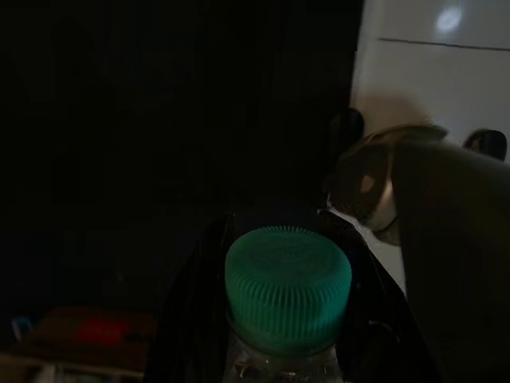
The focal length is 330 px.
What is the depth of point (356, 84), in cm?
59.4
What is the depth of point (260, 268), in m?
0.07
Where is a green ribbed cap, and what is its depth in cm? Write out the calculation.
Pixel: (288, 275)
Opposite edges: (288, 227), (288, 355)
Apparent size = 355 - 227 = 128 px
Real size ~ 2.8 cm
Distance from the camera = focal length * real size / apparent size = 330 * 2.8 / 128 = 7.2 cm
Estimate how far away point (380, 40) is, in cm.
57.4
